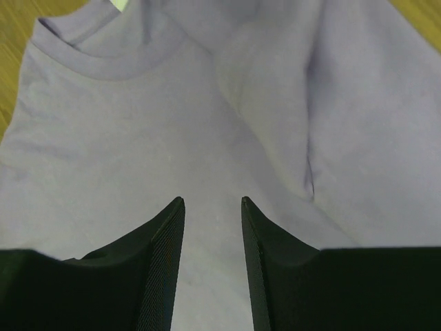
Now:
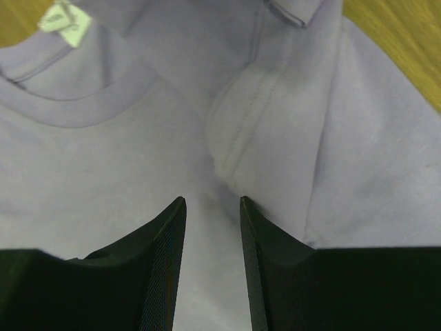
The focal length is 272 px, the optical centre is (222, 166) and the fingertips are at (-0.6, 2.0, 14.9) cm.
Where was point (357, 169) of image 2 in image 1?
[359, 101]
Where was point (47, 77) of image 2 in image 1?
[97, 38]
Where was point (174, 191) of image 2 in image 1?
[200, 132]
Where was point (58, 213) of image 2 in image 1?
[103, 155]
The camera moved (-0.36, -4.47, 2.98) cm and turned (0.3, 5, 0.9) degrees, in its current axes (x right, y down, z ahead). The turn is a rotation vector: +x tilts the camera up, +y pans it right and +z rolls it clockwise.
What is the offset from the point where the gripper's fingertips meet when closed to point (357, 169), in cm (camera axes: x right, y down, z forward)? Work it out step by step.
Same point in image 1: (359, 101)
Lens distortion: small
Without the rotation = (359, 101) rotated by (-0.3, -5, -0.9) degrees = (329, 103)
Parallax in y = 103 - 169 = -66 px
Pixels from centre = 103 - 166 = -63 px
Depth = (focal length × move down - pixels from centre × move ahead) / parallax = (272 × (-4.47) - (-63) × 2.98) / (-66) = (-1215.84 - (-187.74)) / (-66) = -1028.1 / (-66) = 15.6 cm
Right of the camera ≈ 7.9 cm
Down from the camera ≈ 0.1 cm
Offset = (right, down, depth) - fingertips = (7.9, 0.1, 15.6) - (-0.6, 2.0, 14.9) = (8.5, -1.9, 0.7) cm
Is that point where the fingertips would close? no
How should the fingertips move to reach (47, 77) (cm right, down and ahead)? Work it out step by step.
Same point in image 1: (97, 38)
Lens distortion: small
Without the rotation = (97, 38) rotated by (-0.3, -5, -0.9) degrees = (65, 36)
Parallax in y = 36 - 77 = -41 px
Pixels from centre = 36 - 166 = -130 px
Depth = (focal length × move down - pixels from centre × move ahead) / parallax = (272 × (-4.47) - (-130) × 2.98) / (-41) = (-1215.84 - (-387.4)) / (-41) = -828.44 / (-41) = 20.2 cm
Right of the camera ≈ -13.2 cm
Down from the camera ≈ -6.8 cm
Offset = (right, down, depth) - fingertips = (-13.2, -6.8, 20.2) - (-0.6, 2.0, 14.9) = (-12.6, -8.8, 5.3) cm
Is that point where the fingertips would close? no
